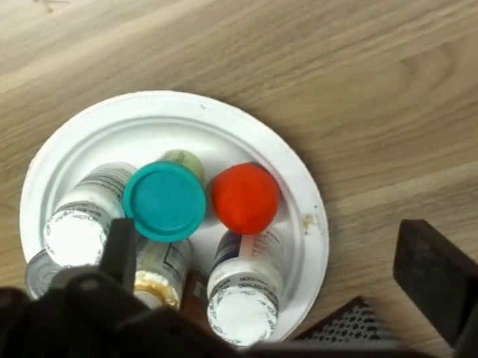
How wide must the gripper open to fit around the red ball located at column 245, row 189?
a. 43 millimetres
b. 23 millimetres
a
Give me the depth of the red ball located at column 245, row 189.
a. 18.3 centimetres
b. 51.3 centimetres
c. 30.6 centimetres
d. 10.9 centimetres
c
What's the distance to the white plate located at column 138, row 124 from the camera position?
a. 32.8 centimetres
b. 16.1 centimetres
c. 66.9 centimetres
a
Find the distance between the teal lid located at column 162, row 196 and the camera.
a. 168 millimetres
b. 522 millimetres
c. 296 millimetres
c
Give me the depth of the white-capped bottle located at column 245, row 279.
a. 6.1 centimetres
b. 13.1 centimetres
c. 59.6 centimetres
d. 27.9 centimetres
d
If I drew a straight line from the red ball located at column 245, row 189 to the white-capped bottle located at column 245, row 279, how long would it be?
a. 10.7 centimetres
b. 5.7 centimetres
b
